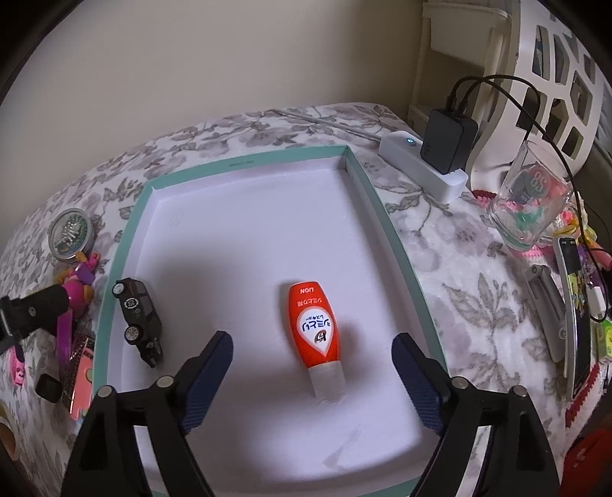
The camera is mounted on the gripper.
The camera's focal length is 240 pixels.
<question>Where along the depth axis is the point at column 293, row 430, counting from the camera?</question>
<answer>12 centimeters.</answer>
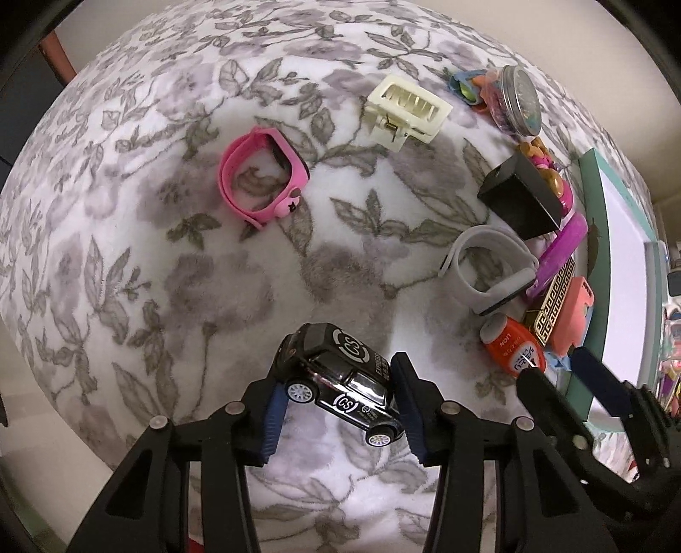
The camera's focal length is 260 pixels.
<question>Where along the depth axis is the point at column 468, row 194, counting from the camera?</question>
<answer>15 centimeters.</answer>
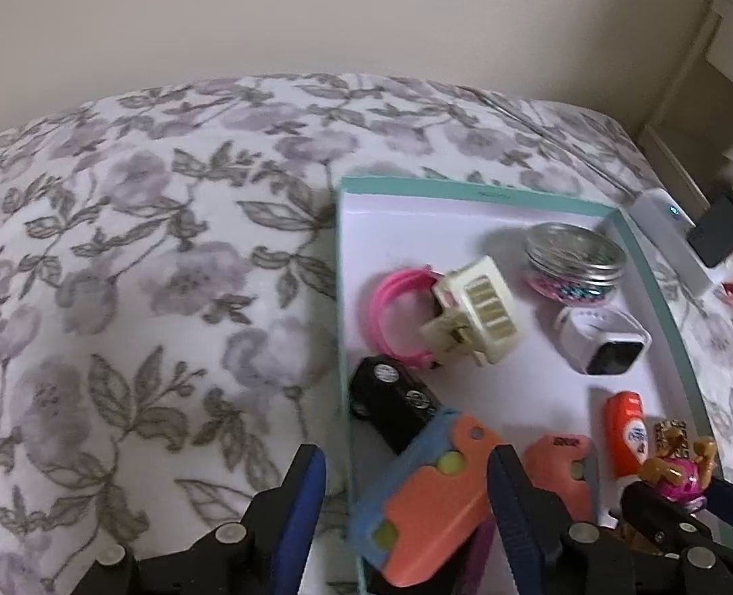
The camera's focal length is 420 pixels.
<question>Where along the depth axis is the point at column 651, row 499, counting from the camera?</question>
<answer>12 centimeters.</answer>
